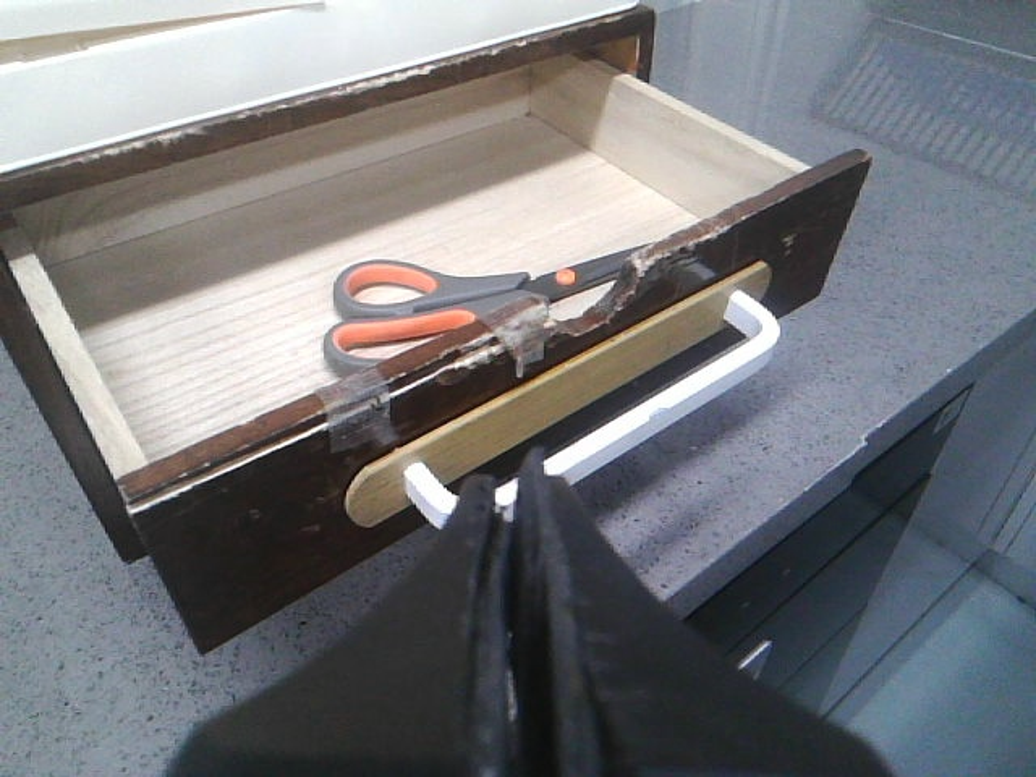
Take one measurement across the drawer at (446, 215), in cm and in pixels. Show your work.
Actual span ≈ 33.7 cm
Endpoints: (59, 441), (657, 92)
Span in pixels = √((657 − 59)² + (441 − 92)²) = 692 px
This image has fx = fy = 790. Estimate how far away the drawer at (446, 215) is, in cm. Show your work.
Depth = focal length × actual span ÷ span in pixels = 790 × 33.7 ÷ 692 = 38.5 cm
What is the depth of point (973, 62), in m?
0.893
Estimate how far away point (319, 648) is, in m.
0.369
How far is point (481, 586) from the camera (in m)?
0.085
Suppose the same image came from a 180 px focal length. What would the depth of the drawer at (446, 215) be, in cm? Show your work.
Depth = focal length × actual span ÷ span in pixels = 180 × 33.7 ÷ 692 = 8.8 cm
